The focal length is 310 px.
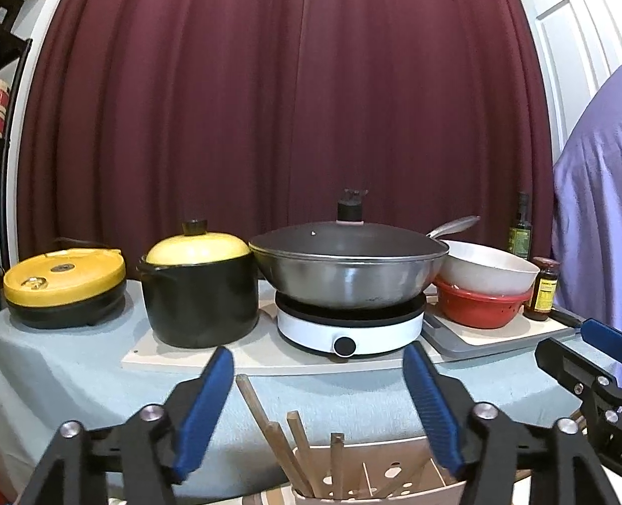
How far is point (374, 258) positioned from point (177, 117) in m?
0.75

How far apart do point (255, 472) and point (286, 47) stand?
3.181ft

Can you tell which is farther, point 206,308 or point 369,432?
point 206,308

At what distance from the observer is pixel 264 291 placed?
2.377 ft

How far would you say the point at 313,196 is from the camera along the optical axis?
823mm

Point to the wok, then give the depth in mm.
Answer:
(348, 272), 381 mm

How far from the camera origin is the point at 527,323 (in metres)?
0.51

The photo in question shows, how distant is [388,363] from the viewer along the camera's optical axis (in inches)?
16.90

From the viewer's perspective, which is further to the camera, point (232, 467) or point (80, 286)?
point (80, 286)

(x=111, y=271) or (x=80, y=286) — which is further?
(x=111, y=271)

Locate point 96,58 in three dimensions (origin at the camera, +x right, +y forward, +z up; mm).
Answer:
(-709, 674, 659)

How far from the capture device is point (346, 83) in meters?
0.76

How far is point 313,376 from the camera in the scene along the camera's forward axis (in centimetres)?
41.1

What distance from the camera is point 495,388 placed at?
37.5 centimetres

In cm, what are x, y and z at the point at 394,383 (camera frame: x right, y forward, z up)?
(11.9, 39.9, -18.6)

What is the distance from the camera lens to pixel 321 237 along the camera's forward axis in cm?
43.0

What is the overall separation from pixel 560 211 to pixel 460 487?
33.98 inches

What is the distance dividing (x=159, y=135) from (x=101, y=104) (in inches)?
10.29
